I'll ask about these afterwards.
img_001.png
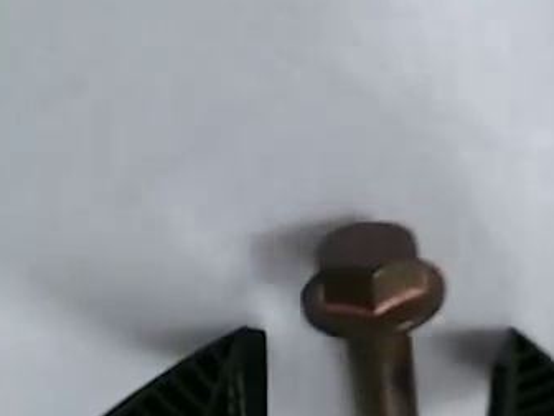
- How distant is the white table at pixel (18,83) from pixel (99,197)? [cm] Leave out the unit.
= 2.0
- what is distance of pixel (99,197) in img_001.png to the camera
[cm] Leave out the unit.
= 11.5
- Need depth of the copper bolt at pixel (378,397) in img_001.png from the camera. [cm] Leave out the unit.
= 11.3
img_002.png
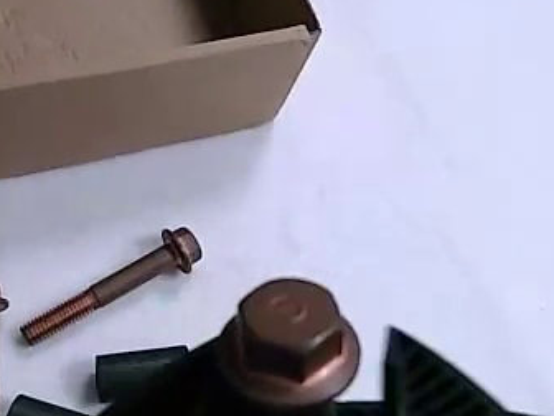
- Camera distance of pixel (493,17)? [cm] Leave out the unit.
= 42.9
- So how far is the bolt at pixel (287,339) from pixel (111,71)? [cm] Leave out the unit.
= 19.2
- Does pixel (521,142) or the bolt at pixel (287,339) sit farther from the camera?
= pixel (521,142)
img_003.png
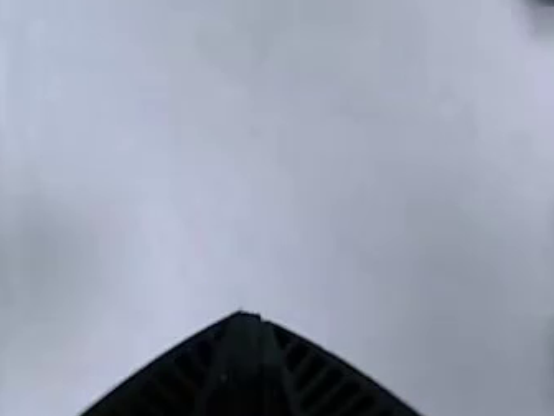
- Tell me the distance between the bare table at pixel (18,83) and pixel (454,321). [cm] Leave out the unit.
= 14.0
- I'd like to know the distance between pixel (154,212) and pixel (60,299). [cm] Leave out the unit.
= 3.6
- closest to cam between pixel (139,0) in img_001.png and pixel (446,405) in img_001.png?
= pixel (139,0) in img_001.png
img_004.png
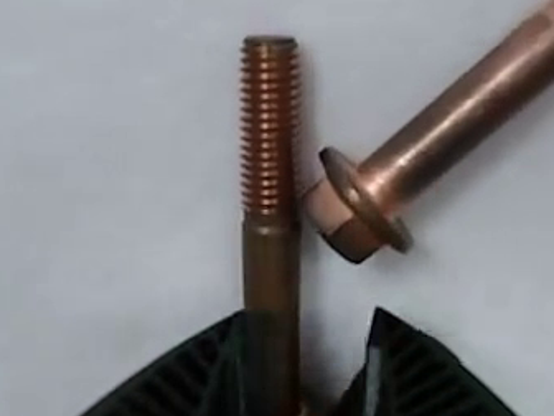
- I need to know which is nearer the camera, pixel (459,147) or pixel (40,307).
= pixel (459,147)
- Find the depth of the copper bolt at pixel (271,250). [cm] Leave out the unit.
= 12.0
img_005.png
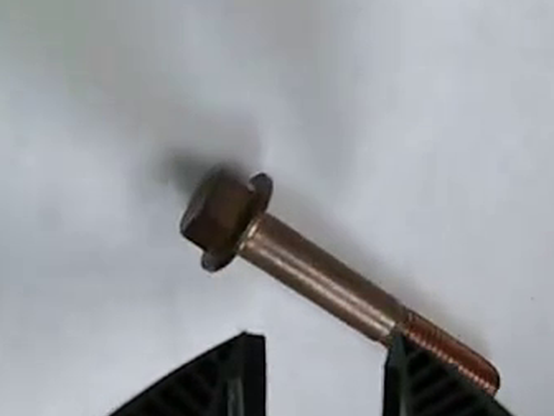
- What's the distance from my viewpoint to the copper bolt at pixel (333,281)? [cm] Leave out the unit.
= 14.7
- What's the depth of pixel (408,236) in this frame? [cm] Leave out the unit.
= 15.4
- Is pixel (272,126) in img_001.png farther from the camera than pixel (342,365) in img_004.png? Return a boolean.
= false
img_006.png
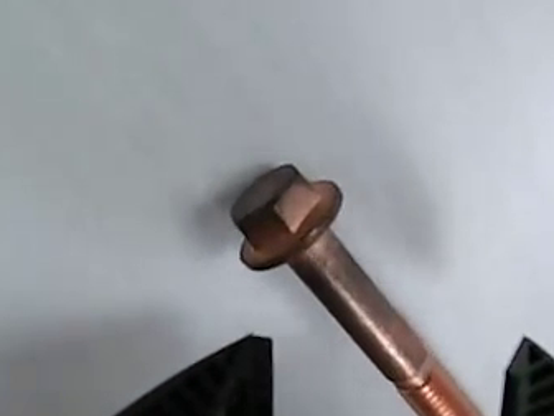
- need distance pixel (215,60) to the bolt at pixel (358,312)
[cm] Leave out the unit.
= 5.2
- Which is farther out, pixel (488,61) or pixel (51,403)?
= pixel (51,403)
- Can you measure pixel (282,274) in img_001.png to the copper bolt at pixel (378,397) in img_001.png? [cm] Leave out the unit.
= 2.4
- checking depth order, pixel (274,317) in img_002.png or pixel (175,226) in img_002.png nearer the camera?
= pixel (274,317) in img_002.png
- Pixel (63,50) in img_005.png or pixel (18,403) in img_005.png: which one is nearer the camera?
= pixel (63,50) in img_005.png
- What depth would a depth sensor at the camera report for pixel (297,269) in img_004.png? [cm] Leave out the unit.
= 12.3
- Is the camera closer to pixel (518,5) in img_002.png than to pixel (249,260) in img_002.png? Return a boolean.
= false
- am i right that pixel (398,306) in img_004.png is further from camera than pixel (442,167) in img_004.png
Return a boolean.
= true
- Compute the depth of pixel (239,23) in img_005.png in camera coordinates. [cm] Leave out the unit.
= 13.9
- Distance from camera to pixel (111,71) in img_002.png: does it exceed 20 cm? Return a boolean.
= true
